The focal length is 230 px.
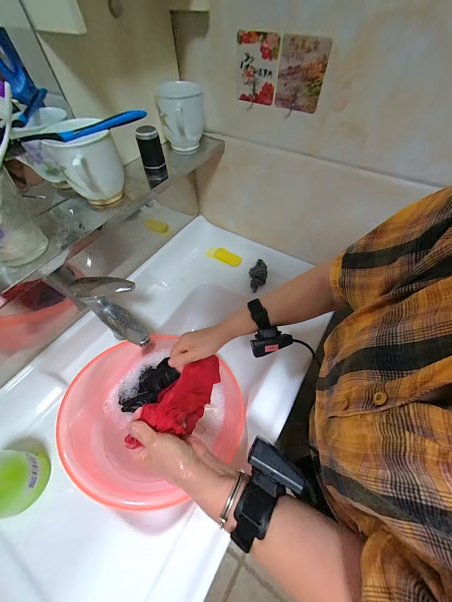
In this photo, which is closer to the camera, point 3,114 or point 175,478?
point 3,114

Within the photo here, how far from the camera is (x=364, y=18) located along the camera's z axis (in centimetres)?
28.0

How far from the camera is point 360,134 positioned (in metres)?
0.368

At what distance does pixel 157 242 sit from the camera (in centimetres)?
60.1

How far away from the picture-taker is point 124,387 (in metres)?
0.505

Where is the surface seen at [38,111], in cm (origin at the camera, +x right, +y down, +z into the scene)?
(-29.9, -30.3, 36.2)

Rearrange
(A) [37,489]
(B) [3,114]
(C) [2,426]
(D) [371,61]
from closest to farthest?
(B) [3,114] → (D) [371,61] → (A) [37,489] → (C) [2,426]

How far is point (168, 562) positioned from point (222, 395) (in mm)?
254

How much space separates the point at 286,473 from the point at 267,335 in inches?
7.49

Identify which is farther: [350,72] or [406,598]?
[350,72]

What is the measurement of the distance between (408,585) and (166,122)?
64.6 centimetres

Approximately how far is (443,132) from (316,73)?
0.677 ft

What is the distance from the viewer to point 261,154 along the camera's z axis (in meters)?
0.487

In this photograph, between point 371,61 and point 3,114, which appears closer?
point 3,114

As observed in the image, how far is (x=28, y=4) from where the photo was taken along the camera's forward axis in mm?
253

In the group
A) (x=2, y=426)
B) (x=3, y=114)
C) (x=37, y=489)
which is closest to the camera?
(x=3, y=114)

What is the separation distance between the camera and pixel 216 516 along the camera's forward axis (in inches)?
9.90

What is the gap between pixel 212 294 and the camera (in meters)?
0.635

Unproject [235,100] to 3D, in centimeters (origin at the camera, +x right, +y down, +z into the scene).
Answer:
(1.8, -38.7, 43.9)

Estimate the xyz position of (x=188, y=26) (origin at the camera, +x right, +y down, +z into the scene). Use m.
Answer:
(-0.071, -0.514, 0.426)

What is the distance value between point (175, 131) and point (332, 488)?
61.3cm

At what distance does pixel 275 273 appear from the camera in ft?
2.034

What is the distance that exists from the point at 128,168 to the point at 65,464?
488 mm
